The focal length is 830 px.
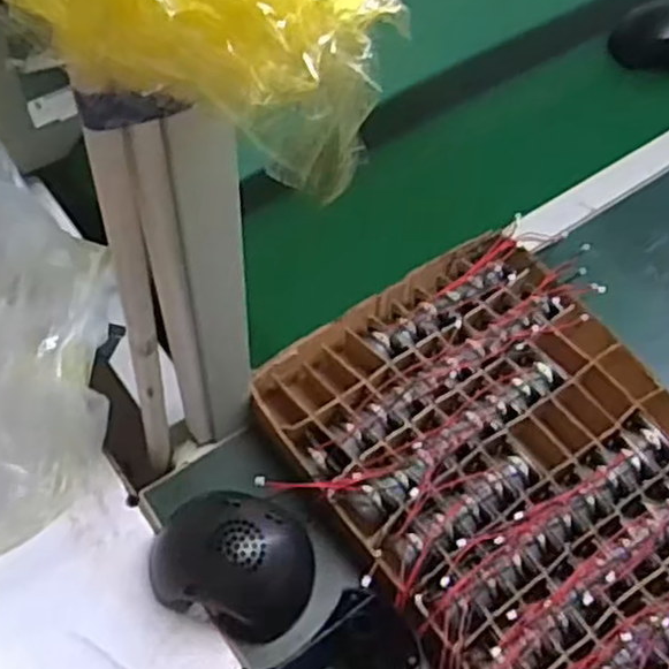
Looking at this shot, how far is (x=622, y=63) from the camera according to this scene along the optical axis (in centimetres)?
109.6

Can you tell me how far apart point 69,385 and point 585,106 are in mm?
784

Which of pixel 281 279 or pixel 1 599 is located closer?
pixel 1 599

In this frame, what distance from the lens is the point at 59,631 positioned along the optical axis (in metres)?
0.673

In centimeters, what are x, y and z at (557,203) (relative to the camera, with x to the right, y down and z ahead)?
(25.7, -15.1, 94.9)

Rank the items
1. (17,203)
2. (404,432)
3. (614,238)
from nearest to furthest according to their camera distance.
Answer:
(404,432) < (17,203) < (614,238)

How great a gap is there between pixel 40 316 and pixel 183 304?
227mm

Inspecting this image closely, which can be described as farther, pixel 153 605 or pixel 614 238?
pixel 614 238

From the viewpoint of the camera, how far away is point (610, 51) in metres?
1.103

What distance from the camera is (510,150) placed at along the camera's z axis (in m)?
1.185

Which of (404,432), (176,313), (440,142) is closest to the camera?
(176,313)

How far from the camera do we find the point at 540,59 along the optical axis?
1.152 meters

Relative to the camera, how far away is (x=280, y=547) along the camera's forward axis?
0.651 metres

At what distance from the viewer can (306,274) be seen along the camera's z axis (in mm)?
1258

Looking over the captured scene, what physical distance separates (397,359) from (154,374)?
0.235 m

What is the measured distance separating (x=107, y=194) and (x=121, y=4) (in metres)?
0.186

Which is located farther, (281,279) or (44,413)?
(281,279)

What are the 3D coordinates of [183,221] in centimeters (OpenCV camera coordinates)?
(-9.0, -6.7, 49.3)

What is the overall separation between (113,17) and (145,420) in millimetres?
465

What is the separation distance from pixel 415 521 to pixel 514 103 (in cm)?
71.8

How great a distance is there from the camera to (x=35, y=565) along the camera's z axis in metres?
0.685

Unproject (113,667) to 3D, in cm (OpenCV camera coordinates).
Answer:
(-17.2, 25.9, 65.2)

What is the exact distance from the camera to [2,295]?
28.75 inches
